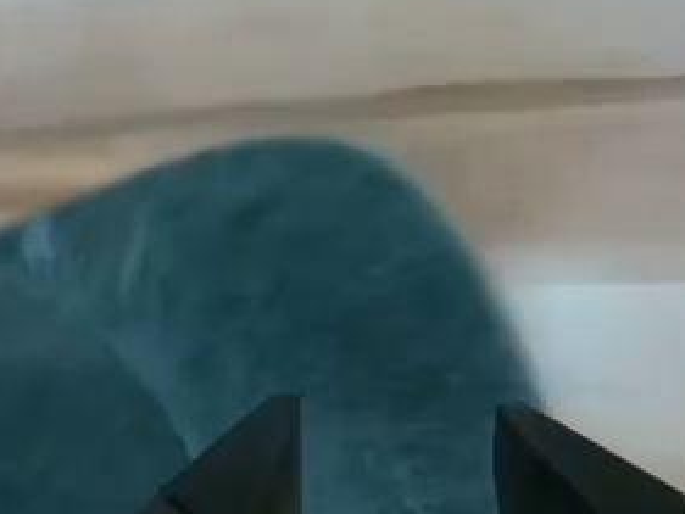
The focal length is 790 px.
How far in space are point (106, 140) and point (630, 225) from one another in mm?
141

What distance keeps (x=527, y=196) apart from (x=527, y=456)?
0.415 feet

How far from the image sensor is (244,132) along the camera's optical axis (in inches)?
8.26

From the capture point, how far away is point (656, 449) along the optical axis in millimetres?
216

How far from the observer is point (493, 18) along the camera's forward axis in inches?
7.85

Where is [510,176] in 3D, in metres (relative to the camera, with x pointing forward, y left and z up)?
(0.206, -0.043, 0.021)

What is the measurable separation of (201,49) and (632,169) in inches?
4.53

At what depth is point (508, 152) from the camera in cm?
20.5

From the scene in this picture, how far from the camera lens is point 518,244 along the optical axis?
209 millimetres

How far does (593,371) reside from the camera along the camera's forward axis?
21.3 cm

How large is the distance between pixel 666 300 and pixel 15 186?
17.9 centimetres

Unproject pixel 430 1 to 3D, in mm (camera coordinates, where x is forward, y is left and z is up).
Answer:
(200, -22, 64)

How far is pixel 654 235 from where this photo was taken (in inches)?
8.08

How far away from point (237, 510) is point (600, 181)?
15.9 cm

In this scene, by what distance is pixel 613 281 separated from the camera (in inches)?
8.21

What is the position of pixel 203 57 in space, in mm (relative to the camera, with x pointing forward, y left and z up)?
(207, 36, 52)

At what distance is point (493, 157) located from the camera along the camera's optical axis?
0.205 m

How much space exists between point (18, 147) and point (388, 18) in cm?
10.6
